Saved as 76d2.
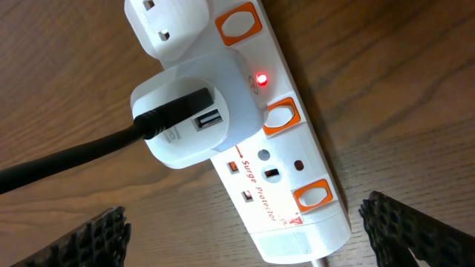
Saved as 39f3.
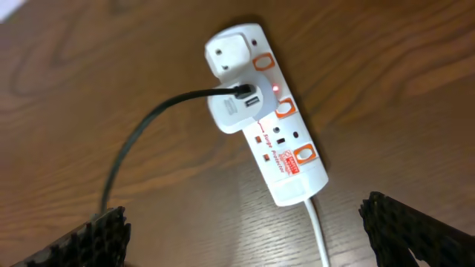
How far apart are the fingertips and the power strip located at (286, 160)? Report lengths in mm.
178 mm.
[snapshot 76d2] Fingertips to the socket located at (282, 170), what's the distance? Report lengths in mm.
59 mm.
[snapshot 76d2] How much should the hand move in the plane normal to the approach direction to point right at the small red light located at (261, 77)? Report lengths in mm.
Right 14 mm, then up 44 mm.
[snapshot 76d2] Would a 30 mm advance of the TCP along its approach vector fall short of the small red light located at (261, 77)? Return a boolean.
True
